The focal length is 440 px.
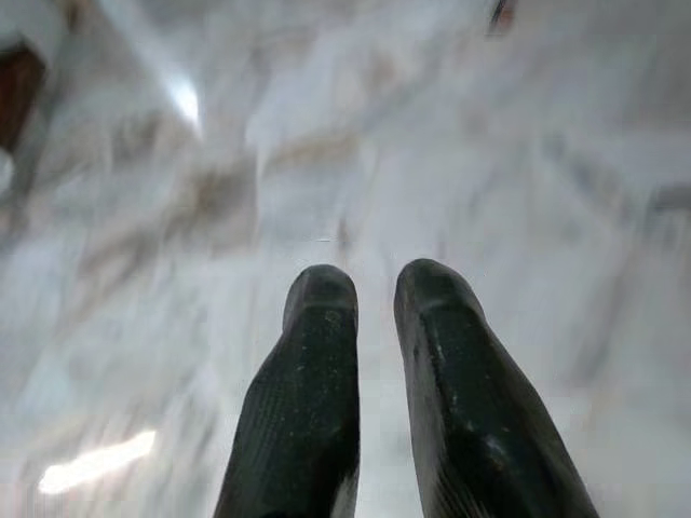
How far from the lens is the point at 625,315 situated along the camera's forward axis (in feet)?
2.595

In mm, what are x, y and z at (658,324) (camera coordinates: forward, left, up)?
(778, -562, -121)

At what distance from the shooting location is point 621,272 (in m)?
0.817

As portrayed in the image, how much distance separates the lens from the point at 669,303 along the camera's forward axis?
0.786 meters

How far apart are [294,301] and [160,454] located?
92.3cm

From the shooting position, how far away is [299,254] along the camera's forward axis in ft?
3.359

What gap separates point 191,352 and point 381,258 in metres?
0.470

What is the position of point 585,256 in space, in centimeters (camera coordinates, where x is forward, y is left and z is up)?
(84.0, -46.3, 0.3)

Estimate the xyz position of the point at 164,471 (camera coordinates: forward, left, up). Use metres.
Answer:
(0.831, 0.353, -0.412)

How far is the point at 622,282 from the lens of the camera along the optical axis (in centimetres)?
81.1

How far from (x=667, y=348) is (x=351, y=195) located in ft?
2.368

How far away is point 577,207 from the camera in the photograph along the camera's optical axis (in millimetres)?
884

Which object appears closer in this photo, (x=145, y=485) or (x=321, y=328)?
(x=321, y=328)

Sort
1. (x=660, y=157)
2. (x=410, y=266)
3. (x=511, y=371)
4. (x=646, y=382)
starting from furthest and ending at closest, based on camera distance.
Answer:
(x=660, y=157) > (x=646, y=382) > (x=410, y=266) > (x=511, y=371)

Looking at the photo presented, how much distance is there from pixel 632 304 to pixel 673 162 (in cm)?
32.2

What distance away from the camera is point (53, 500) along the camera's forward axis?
0.869m

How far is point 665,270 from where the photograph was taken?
805 mm

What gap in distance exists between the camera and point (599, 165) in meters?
0.918

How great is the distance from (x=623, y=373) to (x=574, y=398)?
9.8 cm

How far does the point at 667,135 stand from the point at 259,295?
0.945 metres

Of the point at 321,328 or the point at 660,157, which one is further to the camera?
the point at 660,157

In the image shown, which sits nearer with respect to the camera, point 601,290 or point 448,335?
point 448,335

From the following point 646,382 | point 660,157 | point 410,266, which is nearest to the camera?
point 410,266
